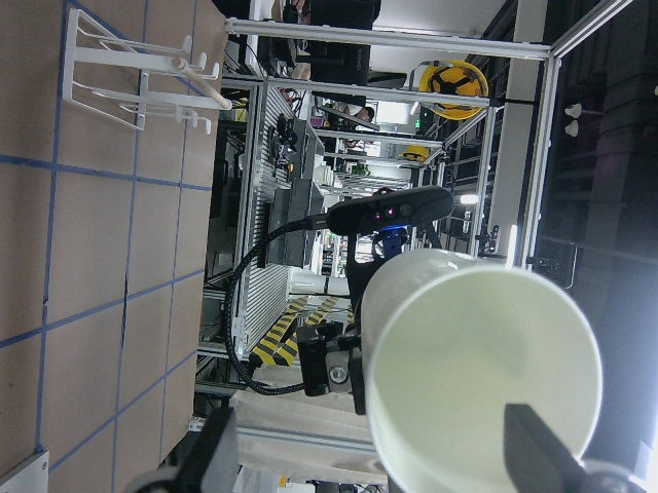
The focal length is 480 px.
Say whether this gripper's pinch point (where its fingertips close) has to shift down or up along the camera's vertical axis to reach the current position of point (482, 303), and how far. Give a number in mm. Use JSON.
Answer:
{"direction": "up", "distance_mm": 28}

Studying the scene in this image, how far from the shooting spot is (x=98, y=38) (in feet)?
2.421

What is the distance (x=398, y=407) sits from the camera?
0.819ft

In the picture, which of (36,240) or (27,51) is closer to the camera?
(27,51)

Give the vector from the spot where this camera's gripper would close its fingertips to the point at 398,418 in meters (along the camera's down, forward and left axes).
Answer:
(0.031, 0.086, -0.022)

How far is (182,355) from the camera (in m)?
1.314

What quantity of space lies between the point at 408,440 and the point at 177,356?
44.78 inches

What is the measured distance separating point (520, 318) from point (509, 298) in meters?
0.012

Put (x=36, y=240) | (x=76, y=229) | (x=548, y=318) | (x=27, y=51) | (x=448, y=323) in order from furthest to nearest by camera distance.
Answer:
(x=76, y=229)
(x=36, y=240)
(x=27, y=51)
(x=448, y=323)
(x=548, y=318)

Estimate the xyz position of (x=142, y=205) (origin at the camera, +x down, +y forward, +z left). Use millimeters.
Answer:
(-87, 972, 386)

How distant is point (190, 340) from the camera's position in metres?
1.368

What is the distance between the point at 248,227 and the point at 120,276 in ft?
3.463

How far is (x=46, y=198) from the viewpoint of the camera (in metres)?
0.678

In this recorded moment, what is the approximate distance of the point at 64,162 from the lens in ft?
2.324

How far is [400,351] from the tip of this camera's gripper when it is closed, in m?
0.099

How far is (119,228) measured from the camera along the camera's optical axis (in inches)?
35.18

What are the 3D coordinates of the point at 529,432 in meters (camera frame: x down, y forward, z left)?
(0.050, 0.128, -0.053)

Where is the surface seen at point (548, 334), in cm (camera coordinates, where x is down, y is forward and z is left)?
(4.3, 23.6, -10.7)

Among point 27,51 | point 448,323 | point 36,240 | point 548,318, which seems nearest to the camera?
point 548,318

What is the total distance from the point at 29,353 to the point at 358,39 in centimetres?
106.0

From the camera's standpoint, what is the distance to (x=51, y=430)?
754 mm

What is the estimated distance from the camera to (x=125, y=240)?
921 mm

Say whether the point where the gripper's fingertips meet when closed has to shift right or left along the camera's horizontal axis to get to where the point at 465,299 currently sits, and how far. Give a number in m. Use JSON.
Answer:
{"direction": "right", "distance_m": 0.059}

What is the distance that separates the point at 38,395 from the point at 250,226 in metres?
1.307

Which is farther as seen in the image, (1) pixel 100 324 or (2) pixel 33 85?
(1) pixel 100 324

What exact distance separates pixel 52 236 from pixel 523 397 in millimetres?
691

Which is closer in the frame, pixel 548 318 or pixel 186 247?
pixel 548 318
